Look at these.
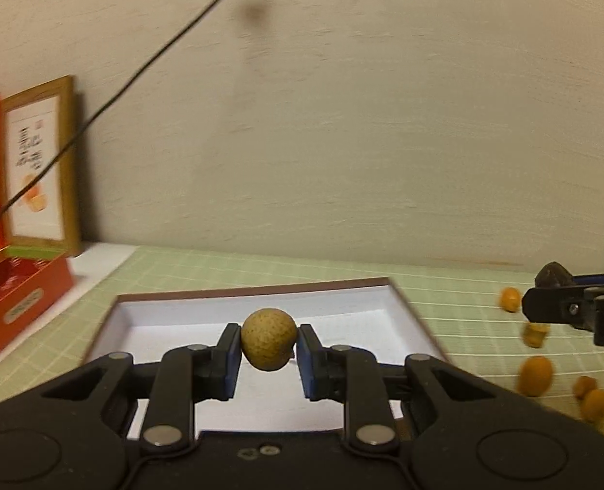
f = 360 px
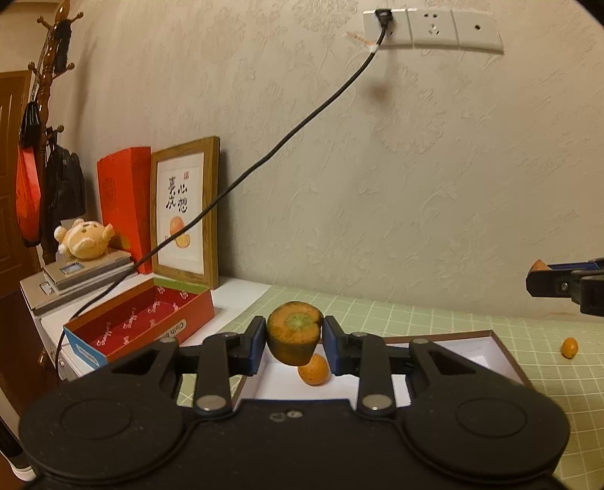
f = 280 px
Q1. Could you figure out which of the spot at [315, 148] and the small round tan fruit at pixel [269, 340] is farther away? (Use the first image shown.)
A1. the spot at [315, 148]

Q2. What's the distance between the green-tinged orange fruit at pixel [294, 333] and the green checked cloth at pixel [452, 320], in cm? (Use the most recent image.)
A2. 40.0 cm

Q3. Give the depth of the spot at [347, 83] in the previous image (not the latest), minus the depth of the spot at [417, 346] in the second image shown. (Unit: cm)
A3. 40.1 cm

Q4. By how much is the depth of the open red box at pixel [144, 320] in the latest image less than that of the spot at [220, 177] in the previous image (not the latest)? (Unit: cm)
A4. 9.1 cm

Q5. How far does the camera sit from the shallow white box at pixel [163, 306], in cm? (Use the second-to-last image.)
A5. 39.6 cm

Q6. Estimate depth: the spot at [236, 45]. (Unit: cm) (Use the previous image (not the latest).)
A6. 49.2 cm

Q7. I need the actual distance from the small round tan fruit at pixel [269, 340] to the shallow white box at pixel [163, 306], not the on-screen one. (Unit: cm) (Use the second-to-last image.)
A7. 30.1 cm

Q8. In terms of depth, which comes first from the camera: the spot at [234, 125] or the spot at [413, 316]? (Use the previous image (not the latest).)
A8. the spot at [413, 316]

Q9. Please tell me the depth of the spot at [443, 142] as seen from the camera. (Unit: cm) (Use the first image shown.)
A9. 50.0 cm

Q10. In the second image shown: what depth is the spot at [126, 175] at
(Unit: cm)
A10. 65.5 cm

